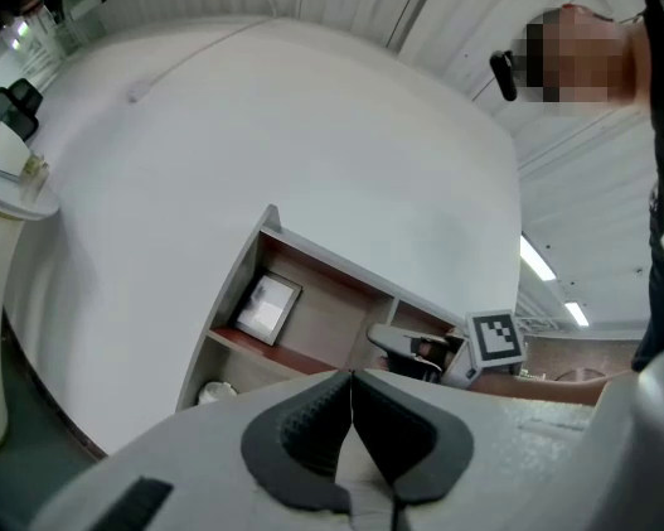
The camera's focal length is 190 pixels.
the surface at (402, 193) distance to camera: 59.4 cm
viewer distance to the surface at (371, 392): 8.0 cm
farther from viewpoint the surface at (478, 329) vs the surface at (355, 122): the surface at (355, 122)
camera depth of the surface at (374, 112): 66.2 cm
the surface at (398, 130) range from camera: 66.4 cm
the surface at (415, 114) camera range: 71.6 cm
